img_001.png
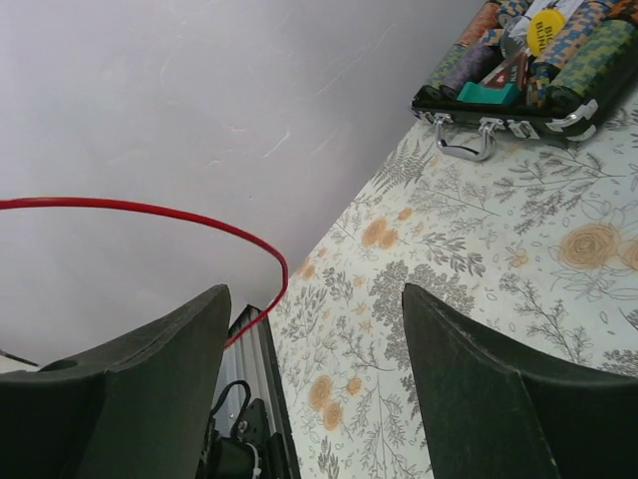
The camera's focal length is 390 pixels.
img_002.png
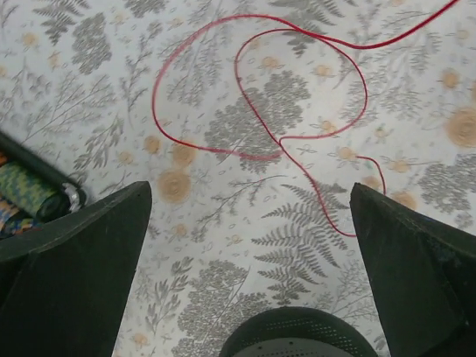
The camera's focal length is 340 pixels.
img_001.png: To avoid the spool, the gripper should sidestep left.
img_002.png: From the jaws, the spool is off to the left as seen in the photo.
